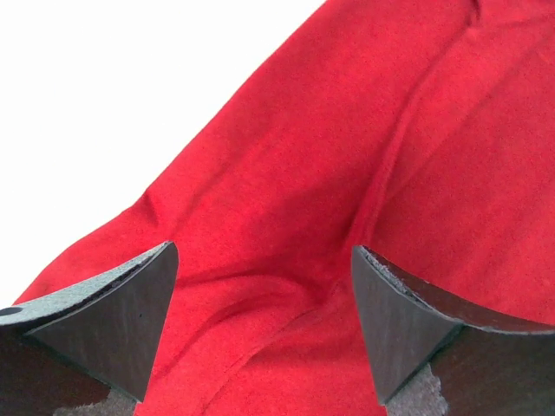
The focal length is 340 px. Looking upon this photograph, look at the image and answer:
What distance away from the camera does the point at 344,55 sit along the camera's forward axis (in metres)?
0.228

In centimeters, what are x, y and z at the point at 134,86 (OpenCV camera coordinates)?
(-10.4, -9.1, 24.7)

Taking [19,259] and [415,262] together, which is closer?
[415,262]

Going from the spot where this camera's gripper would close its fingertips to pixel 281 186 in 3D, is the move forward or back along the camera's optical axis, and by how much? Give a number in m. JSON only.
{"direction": "forward", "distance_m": 0.091}

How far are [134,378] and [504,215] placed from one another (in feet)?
0.790

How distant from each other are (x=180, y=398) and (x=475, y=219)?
0.818 ft

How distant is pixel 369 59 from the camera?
0.227 m

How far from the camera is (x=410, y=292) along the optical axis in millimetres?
90

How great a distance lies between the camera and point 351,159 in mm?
235

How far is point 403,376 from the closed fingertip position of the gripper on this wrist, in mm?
77

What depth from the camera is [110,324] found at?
0.091 m

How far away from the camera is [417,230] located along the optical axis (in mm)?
235

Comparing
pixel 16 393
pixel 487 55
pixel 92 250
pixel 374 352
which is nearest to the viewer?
pixel 16 393

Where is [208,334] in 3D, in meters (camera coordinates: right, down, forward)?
(-0.049, 0.089, 0.244)

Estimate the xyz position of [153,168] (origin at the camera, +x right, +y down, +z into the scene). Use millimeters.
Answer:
(-90, -31, 250)

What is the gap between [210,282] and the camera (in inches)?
9.65

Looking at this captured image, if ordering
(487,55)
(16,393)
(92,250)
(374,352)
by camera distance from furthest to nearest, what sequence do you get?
(92,250) → (487,55) → (374,352) → (16,393)

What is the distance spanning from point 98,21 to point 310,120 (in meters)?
0.173

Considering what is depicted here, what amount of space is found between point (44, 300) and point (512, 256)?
0.265 meters

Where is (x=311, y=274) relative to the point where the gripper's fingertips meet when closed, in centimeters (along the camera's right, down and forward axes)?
(3.1, 2.8, 9.4)

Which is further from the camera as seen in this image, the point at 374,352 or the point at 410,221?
the point at 410,221

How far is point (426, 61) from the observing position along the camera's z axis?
226 mm

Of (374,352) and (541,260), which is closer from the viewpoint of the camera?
(374,352)

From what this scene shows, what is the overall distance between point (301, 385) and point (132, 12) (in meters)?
0.301

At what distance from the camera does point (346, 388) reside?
248mm

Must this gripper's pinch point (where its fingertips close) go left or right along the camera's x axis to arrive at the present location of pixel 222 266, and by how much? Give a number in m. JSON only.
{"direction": "left", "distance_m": 0.033}

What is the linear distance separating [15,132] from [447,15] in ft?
1.065
